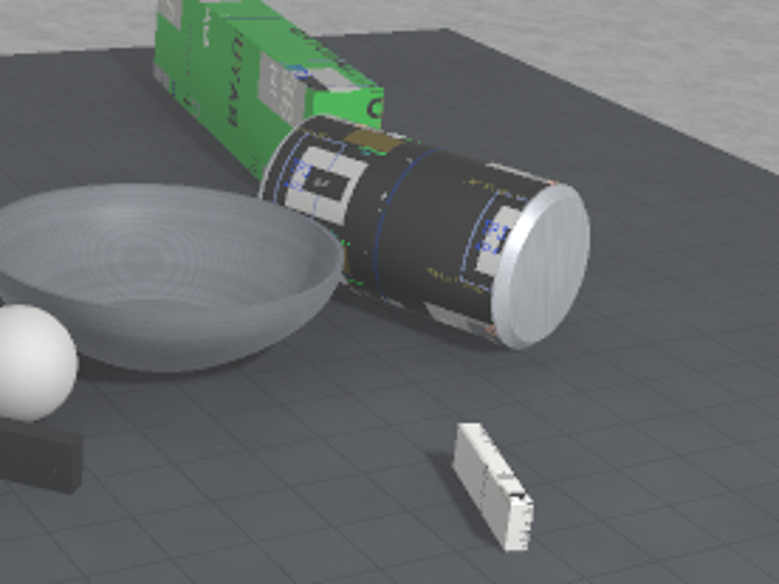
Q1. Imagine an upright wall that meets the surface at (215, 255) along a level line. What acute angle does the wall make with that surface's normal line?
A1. 43°

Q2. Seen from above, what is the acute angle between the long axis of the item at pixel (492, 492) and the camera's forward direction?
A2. 17°

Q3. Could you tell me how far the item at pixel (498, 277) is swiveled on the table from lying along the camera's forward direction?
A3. 56°

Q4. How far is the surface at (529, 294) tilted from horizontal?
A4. 90°

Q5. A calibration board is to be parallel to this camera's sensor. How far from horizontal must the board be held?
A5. 69°

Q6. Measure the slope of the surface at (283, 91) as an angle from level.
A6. 89°

